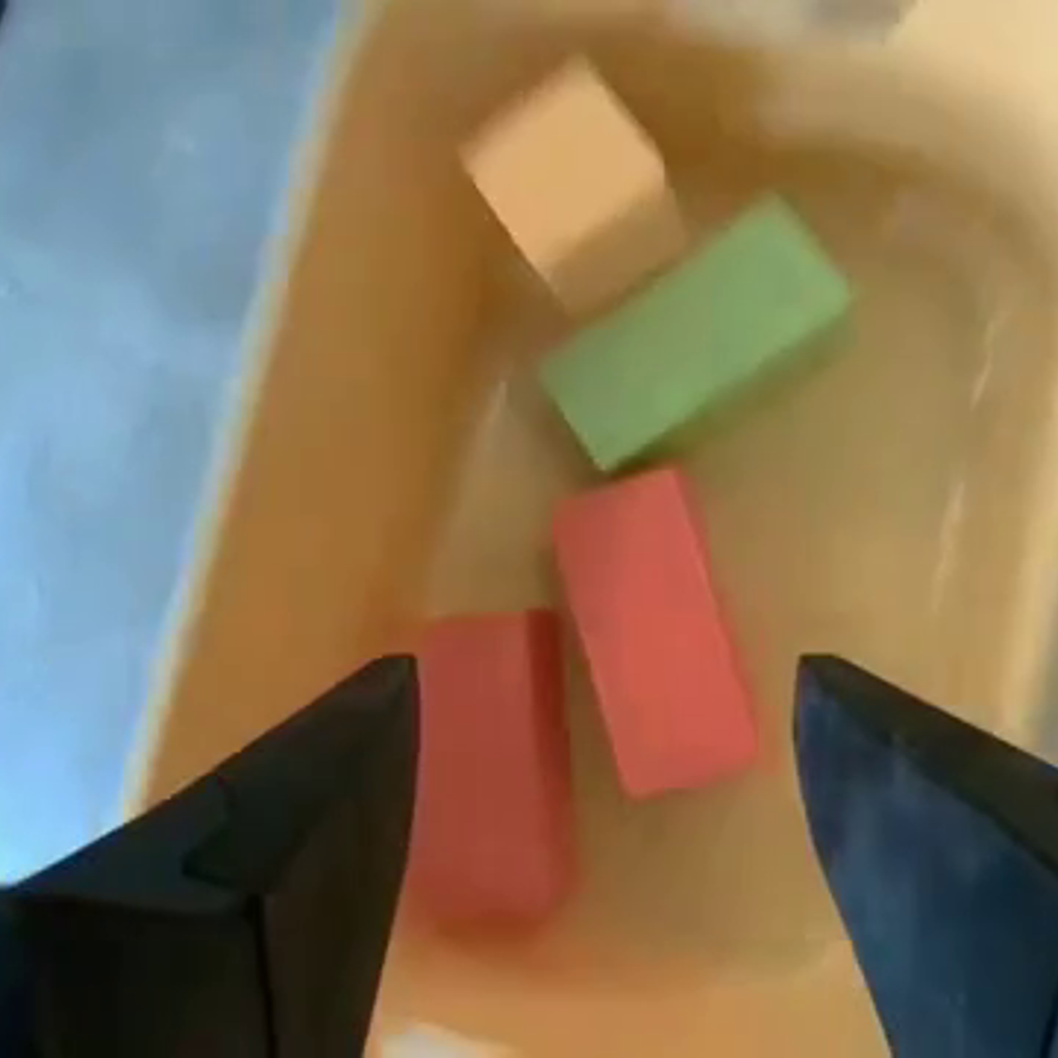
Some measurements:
Operator: A graduated filter darkens the photo progressively toward its top edge. Which of the pale orange cube at pixel 562,171 or the green bar gets darkened more?
Robot: The pale orange cube
Operator: Sweeping your gaze down the frame from its upper edge, which would you notice first, the pale orange cube at pixel 562,171 or the green bar?
Robot: The pale orange cube
